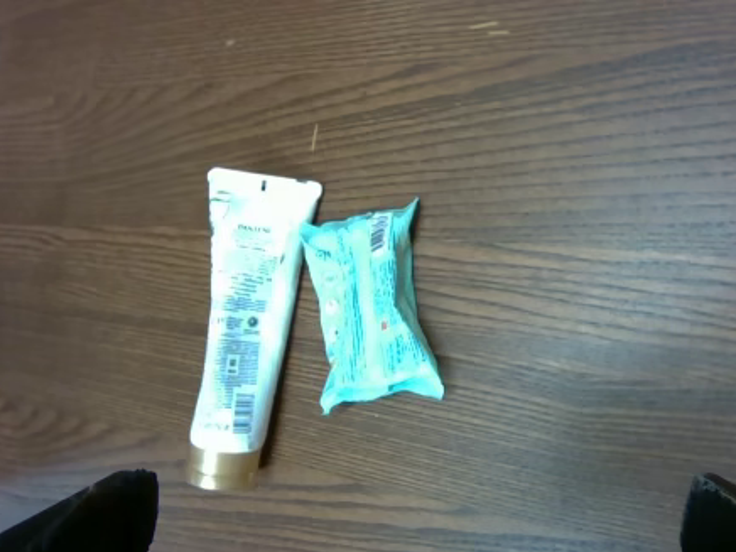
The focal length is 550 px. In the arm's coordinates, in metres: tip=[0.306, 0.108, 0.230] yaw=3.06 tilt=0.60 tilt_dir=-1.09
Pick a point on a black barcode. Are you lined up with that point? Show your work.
Black barcode: at (380, 220)
Going straight down, the gripper lands at: (559, 390)
Error right in the image ≈ -0.108 m
Error up in the image ≈ 0.105 m
Image right, in the arm's axes = (cos(yaw), sin(yaw)) = (cos(3.06), sin(3.06)) = (-0.997, 0.082)
Image up, in the arm's axes = (-sin(yaw), cos(yaw)) = (-0.082, -0.997)
Move = error right · image right + error up · image up = -0.108 · (-0.997, 0.082) + 0.105 · (-0.082, -0.997) = (0.099, -0.114) m
New position = tip + move = (0.306, 0.108) + (0.099, -0.114) = (0.405, -0.006) m
Distance to move = √(0.099² + (-0.114)²) = 0.151 m
Lined up (within 0.02 m)? 0.151 ≥ 0.02, so no
